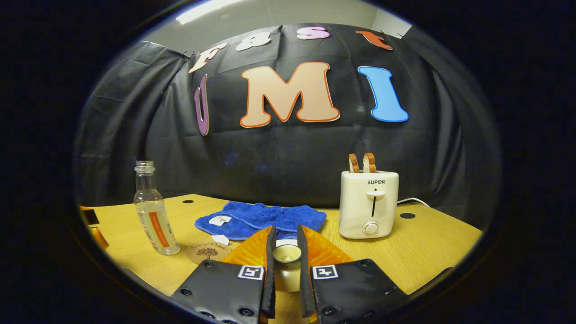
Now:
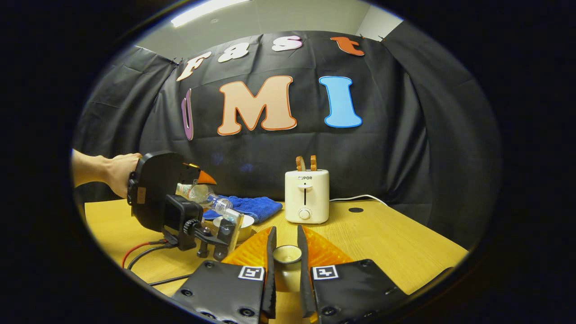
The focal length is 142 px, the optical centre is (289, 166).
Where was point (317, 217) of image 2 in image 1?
[384, 230]
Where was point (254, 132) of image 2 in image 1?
[287, 124]
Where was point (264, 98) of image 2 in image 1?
[299, 85]
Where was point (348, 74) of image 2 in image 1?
[385, 66]
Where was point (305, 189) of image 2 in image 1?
[375, 196]
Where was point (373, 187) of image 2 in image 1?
[419, 189]
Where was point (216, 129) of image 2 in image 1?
[238, 120]
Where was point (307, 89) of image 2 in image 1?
[346, 78]
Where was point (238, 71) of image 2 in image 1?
[261, 58]
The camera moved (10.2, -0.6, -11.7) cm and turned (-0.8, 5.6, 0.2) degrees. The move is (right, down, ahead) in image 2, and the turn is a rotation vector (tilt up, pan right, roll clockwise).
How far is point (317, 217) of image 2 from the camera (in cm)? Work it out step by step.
In image 1: (384, 230)
Lens distortion: too large to triangulate
Depth by eye ≈ 36.7 cm
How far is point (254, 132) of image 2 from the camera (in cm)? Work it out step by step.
In image 1: (287, 124)
Lens distortion: too large to triangulate
Depth by eye ≈ 59.9 cm
